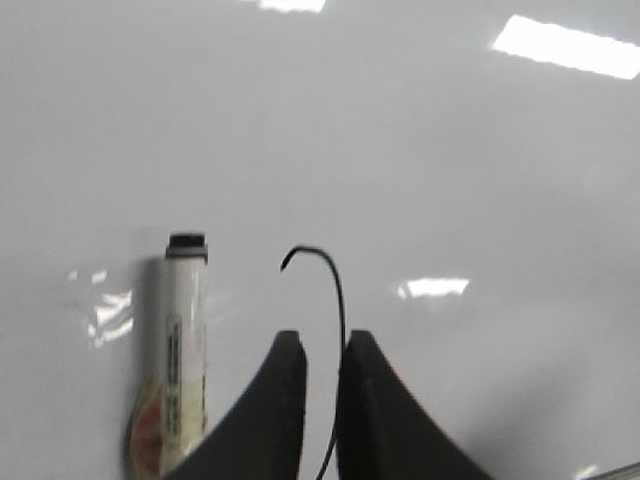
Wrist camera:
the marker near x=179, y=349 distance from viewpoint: 22.5 cm
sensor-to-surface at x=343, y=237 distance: 27.3 cm
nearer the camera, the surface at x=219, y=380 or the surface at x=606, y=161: the surface at x=219, y=380
